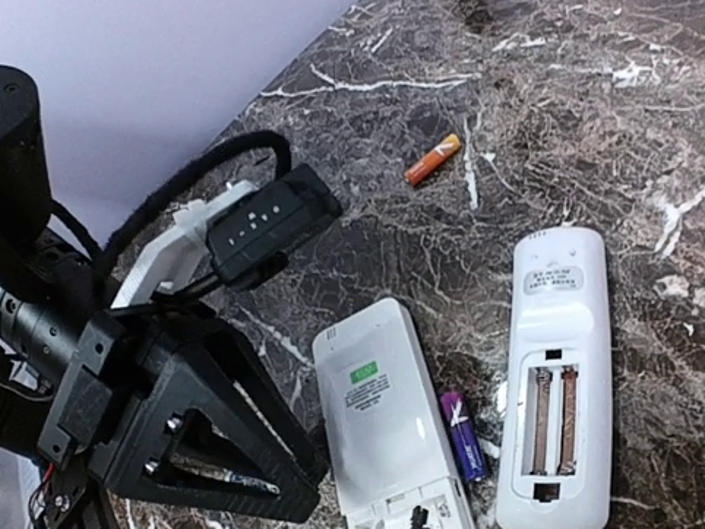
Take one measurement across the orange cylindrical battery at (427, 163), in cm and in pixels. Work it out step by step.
Physical size: about 4.3 cm
Edge pixels: (408, 181), (457, 139)
Size in pixels = sqrt((457 - 408)^2 + (181 - 139)^2) = 65 px
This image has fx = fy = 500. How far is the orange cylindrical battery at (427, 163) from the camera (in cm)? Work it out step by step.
Depth = focal length * physical size / size in pixels = 500 * 4.3 / 65 = 33.1 cm
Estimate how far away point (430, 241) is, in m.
0.288
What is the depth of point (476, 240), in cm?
27.1
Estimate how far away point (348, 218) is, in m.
0.336
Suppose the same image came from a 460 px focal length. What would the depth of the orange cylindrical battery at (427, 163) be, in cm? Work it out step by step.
Depth = focal length * physical size / size in pixels = 460 * 4.3 / 65 = 30.4 cm
